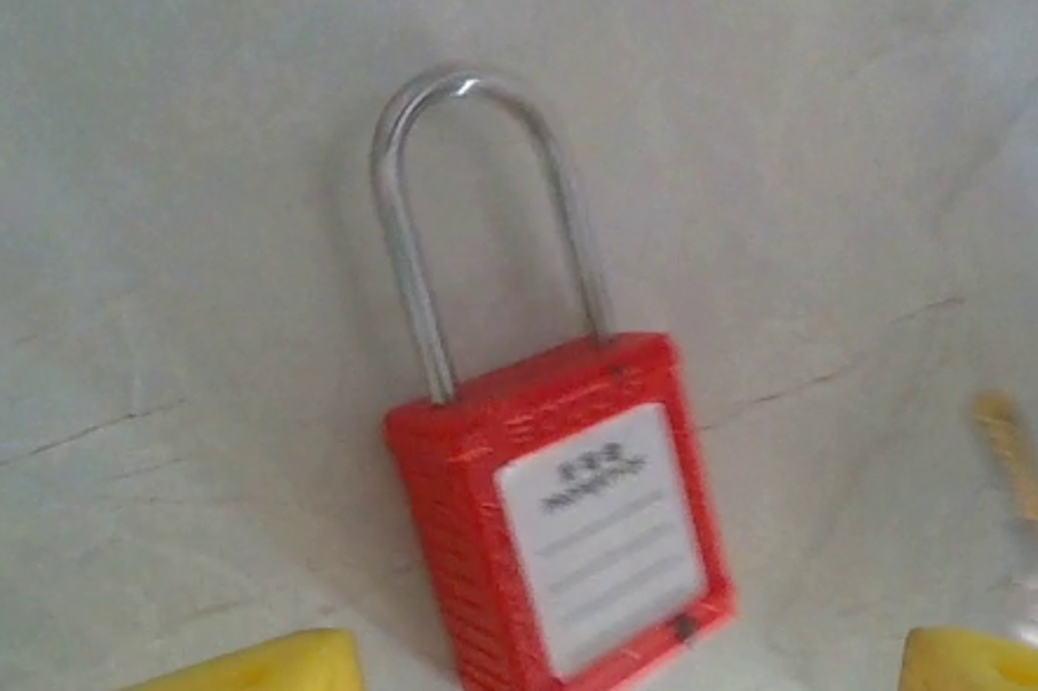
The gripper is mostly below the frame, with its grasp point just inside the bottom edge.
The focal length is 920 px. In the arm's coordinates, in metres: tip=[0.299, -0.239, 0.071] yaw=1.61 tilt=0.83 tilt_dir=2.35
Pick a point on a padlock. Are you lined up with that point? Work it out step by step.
Padlock: at (551, 471)
Spot straight below the gripper: (476, 623)
Error right in the picture ≈ 0.008 m
Error up in the picture ≈ 0.019 m
Picture right, in the arm's axes = (cos(yaw), sin(yaw)) = (cos(1.61), sin(1.61)) = (-0.039, 0.999)
Picture up, in the arm's axes = (-sin(yaw), cos(yaw)) = (-0.999, -0.039)
Move = error right * picture right + error up * picture up = 0.008 * (-0.039, 0.999) + 0.019 * (-0.999, -0.039) = (-0.019, 0.007) m
New position = tip + move = (0.299, -0.239) + (-0.019, 0.007) = (0.280, -0.232) m
Distance to move = sqrt((-0.019)^2 + 0.007^2) = 0.02025 m
Lined up (within 0.02 m)? 0.02025 >= 0.02, so no
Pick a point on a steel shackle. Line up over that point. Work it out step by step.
Steel shackle: at (446, 83)
Spot straight below the gripper: (476, 623)
Error right in the picture ≈ 0.001 m
Error up in the picture ≈ 0.073 m
Picture right, in the arm's axes = (cos(yaw), sin(yaw)) = (cos(1.61), sin(1.61)) = (-0.039, 0.999)
Picture up, in the arm's axes = (-sin(yaw), cos(yaw)) = (-0.999, -0.039)
Move = error right * picture right + error up * picture up = 0.001 * (-0.039, 0.999) + 0.073 * (-0.999, -0.039) = (-0.073, -0.002) m
New position = tip + move = (0.299, -0.239) + (-0.073, -0.002) = (0.226, -0.241) m
Distance to move = sqrt((-0.073)^2 + (-0.002)^2) = 0.073 m
Lined up to begin with (within 0.02 m)? 0.073 >= 0.02, so no
